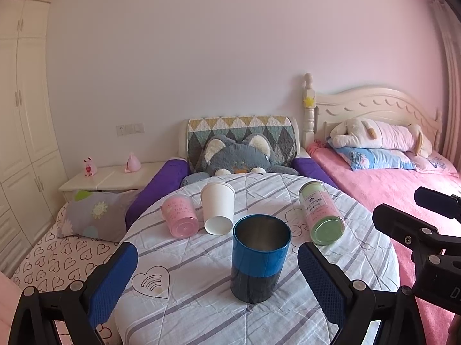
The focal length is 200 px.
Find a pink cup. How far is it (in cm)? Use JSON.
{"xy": [180, 217], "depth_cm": 33.8}
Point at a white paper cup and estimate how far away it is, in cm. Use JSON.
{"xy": [218, 208], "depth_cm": 35.5}
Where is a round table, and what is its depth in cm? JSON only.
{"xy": [208, 328], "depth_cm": 19.7}
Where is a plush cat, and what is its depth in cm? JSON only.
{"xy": [240, 158], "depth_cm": 102.1}
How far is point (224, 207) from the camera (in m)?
0.358
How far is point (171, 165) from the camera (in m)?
1.089
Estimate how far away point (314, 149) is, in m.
1.183
